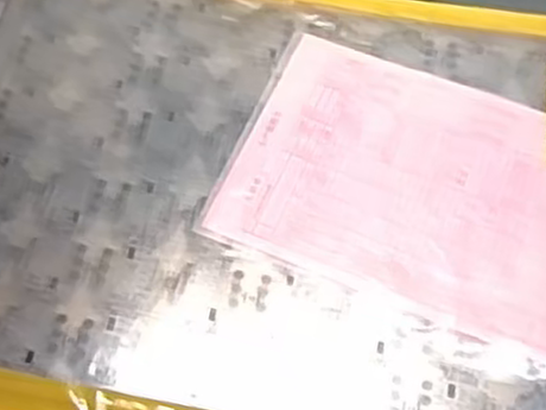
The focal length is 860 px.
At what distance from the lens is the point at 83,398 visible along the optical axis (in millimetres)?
593

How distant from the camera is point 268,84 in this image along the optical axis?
0.73 m

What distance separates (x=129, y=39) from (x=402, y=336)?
348 millimetres

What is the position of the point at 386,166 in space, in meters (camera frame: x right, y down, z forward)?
(0.090, -0.030, 0.697)

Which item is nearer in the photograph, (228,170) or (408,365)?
(408,365)

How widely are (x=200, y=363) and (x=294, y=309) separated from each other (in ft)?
0.27

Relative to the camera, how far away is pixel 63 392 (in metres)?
0.59

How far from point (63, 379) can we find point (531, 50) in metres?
0.48

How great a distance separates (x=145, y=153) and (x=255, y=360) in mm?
195

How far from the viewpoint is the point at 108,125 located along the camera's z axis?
70.8 cm

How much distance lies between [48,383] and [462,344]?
297 mm

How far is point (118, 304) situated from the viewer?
631 millimetres

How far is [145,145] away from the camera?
27.52 inches

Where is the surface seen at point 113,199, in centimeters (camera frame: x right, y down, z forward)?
(-12.8, -0.5, 67.5)

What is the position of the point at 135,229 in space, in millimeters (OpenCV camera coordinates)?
(-107, 20, 662)

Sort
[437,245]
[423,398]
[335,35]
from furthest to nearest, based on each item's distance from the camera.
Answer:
[335,35] > [437,245] > [423,398]

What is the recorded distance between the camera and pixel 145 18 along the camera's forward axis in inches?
29.92

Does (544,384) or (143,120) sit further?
(143,120)

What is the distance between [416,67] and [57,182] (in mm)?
321

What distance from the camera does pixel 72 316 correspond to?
0.62 meters

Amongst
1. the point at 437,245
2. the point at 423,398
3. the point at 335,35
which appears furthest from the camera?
the point at 335,35

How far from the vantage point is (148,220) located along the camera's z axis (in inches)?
26.26
